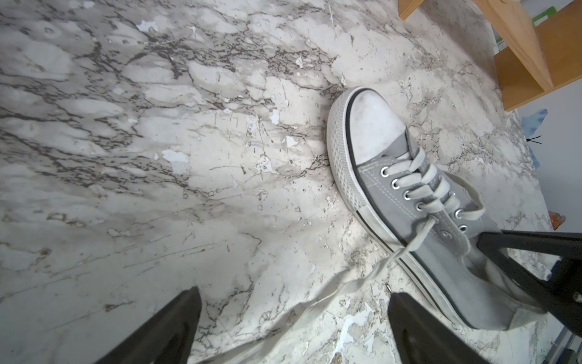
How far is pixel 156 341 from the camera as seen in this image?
0.067 m

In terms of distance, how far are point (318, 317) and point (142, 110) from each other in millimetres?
182

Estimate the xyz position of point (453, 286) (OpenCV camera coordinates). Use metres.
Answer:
(0.141, 0.084, 0.180)

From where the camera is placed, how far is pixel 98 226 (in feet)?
0.355

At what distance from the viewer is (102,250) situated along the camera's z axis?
107 mm

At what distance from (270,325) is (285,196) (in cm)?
8.5

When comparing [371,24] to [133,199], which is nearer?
[133,199]

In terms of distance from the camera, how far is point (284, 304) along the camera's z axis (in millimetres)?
146

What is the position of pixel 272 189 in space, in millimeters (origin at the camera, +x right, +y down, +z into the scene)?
(-16, 3, 159)

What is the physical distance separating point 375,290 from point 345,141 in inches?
5.09

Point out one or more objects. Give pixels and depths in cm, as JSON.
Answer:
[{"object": "shoe", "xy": [378, 189], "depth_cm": 16.9}]

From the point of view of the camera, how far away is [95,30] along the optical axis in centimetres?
12.4

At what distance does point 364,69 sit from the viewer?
244 mm

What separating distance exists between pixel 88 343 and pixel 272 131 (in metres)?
0.156

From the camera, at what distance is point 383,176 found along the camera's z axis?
0.553ft

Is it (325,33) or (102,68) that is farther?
(325,33)

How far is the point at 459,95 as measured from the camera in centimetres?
35.8

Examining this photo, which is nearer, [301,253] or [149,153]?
[149,153]
